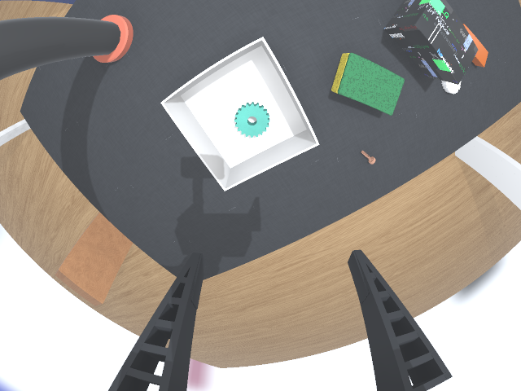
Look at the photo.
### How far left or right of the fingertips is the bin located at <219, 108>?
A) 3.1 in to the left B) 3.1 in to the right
A)

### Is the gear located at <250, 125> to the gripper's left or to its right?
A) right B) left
B)

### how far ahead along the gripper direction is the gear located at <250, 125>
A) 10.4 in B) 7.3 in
A)

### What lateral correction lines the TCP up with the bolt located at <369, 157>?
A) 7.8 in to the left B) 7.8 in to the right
B)

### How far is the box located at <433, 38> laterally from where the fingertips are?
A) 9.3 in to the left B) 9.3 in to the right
B)

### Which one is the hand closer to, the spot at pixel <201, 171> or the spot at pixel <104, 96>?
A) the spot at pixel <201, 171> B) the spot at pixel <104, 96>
A)

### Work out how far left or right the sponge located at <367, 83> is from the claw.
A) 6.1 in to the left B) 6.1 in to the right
B)

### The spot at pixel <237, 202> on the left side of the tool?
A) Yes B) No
A)

